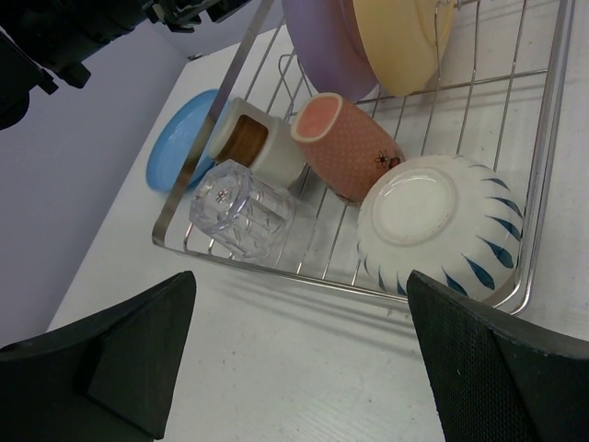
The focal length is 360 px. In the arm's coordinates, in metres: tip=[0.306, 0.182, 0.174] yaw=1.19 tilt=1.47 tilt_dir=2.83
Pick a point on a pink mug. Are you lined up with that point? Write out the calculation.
Pink mug: pixel (346, 147)
Spot straight below the gripper: (432, 349)
Error right in the picture ≈ -0.003 m
Error up in the picture ≈ 0.121 m
Picture right, in the arm's axes = (cos(yaw), sin(yaw)) = (cos(1.19), sin(1.19)) = (0.372, 0.928)
Picture up, in the arm's axes = (-sin(yaw), cos(yaw)) = (-0.928, 0.372)
Move = error right × picture right + error up × picture up = -0.003 × (0.372, 0.928) + 0.121 × (-0.928, 0.372) = (-0.113, 0.042) m
Goal = tip + move = (0.306, 0.182) + (-0.113, 0.042) = (0.193, 0.224) m
Length of the move = √((-0.113)² + 0.042²) = 0.121 m
Lined up (within 0.02 m)? 0.121 ≥ 0.02, so no
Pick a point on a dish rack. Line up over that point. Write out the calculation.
Dish rack: pixel (490, 106)
Spot straight below the gripper: (432, 349)
Error right in the picture ≈ 0.091 m
Error up in the picture ≈ 0.192 m
Picture right, in the arm's axes = (cos(yaw), sin(yaw)) = (cos(1.19), sin(1.19)) = (0.372, 0.928)
Picture up, in the arm's axes = (-sin(yaw), cos(yaw)) = (-0.928, 0.372)
Move = error right × picture right + error up × picture up = 0.091 × (0.372, 0.928) + 0.192 × (-0.928, 0.372) = (-0.144, 0.156) m
Goal = tip + move = (0.306, 0.182) + (-0.144, 0.156) = (0.162, 0.338) m
Length of the move = √((-0.144)² + 0.156²) = 0.212 m
Lined up already (within 0.02 m)? 0.212 ≥ 0.02, so no
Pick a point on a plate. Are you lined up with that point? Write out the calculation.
Plate: pixel (334, 66)
Spot straight below the gripper: (432, 349)
Error right in the picture ≈ -0.001 m
Error up in the picture ≈ 0.202 m
Picture right, in the arm's axes = (cos(yaw), sin(yaw)) = (cos(1.19), sin(1.19)) = (0.372, 0.928)
Picture up, in the arm's axes = (-sin(yaw), cos(yaw)) = (-0.928, 0.372)
Move = error right × picture right + error up × picture up = -0.001 × (0.372, 0.928) + 0.202 × (-0.928, 0.372) = (-0.188, 0.074) m
Goal = tip + move = (0.306, 0.182) + (-0.188, 0.074) = (0.118, 0.256) m
Length of the move = √((-0.188)² + 0.074²) = 0.202 m
Lined up (within 0.02 m)? 0.202 ≥ 0.02, so no
